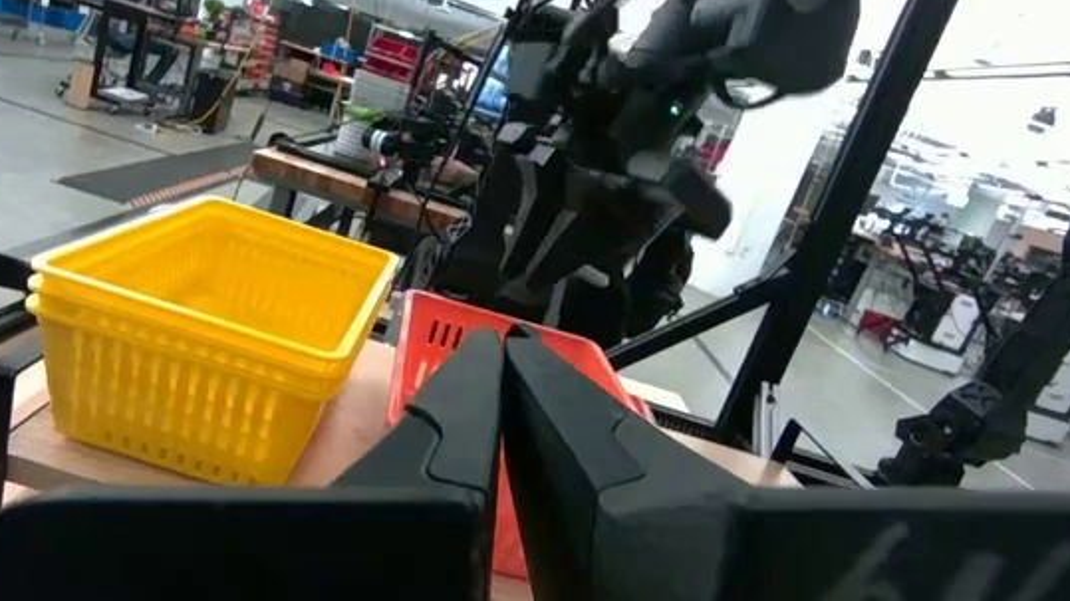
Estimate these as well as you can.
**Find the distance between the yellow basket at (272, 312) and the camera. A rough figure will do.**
It's about 36 centimetres away.

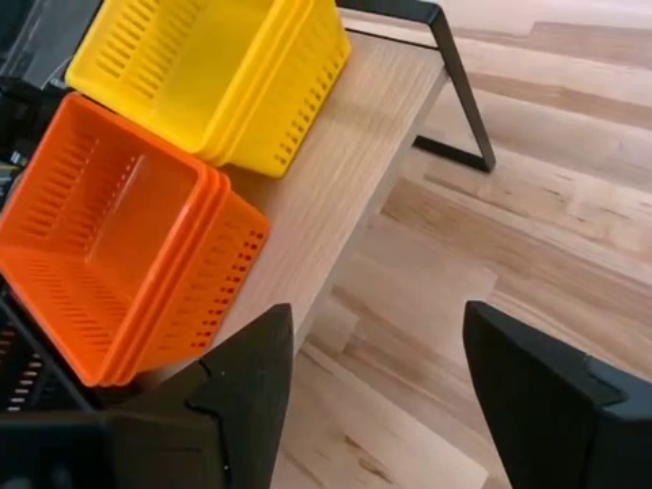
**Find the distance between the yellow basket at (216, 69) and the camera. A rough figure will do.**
It's about 30 centimetres away.

